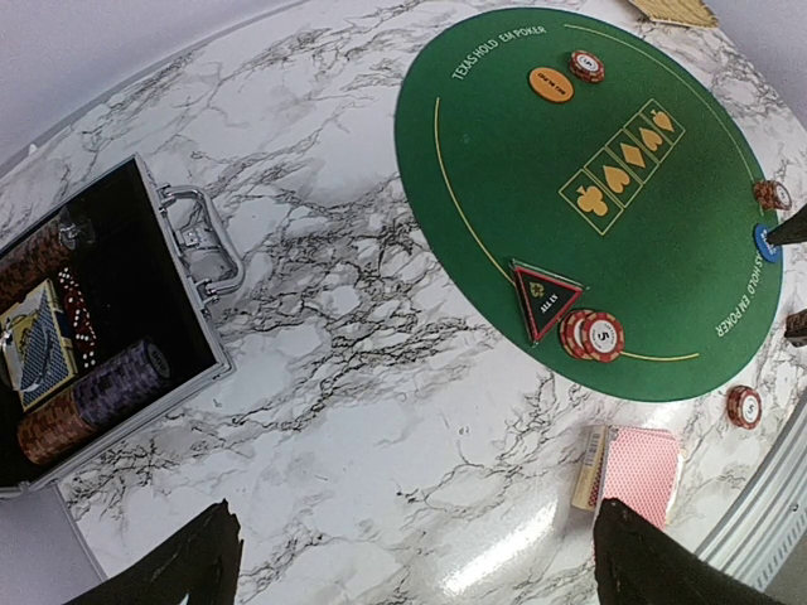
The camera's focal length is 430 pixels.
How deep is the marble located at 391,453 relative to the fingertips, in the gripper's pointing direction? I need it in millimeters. 158
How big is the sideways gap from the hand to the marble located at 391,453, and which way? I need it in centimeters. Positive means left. +1.5
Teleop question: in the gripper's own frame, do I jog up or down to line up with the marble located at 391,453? down
